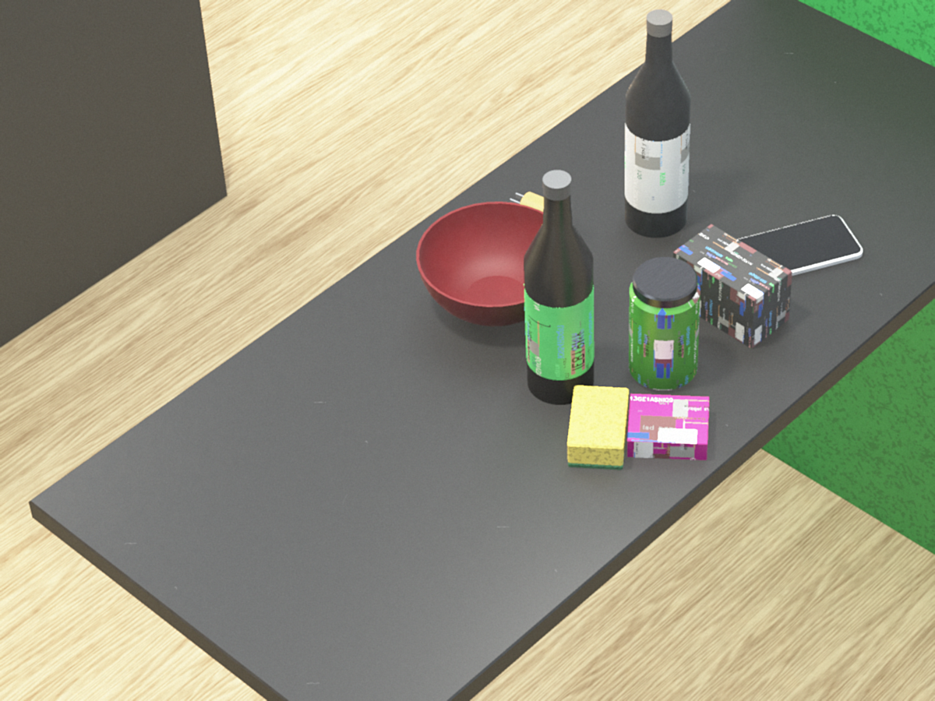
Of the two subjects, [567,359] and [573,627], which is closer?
[567,359]

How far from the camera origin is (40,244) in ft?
13.502

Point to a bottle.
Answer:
[657, 138]

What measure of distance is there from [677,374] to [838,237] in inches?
12.66

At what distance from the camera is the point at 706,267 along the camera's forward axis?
9.259 feet

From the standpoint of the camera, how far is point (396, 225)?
14.284ft

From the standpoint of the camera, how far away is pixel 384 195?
14.477 feet

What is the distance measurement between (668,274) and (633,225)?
0.890ft

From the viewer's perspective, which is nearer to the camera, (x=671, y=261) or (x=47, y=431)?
(x=671, y=261)

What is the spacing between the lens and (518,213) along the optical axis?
2925 millimetres

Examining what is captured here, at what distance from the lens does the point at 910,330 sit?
3.514m

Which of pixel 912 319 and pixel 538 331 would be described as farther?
pixel 912 319

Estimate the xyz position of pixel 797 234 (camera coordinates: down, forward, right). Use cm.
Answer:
(-13.9, 295.9, 39.6)

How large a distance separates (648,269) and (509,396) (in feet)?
0.716

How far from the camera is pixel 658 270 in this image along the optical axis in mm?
2724

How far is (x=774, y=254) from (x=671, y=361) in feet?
0.862

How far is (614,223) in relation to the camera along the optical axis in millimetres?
3000

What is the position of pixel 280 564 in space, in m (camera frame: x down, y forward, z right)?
(0.228, 2.627, -0.200)
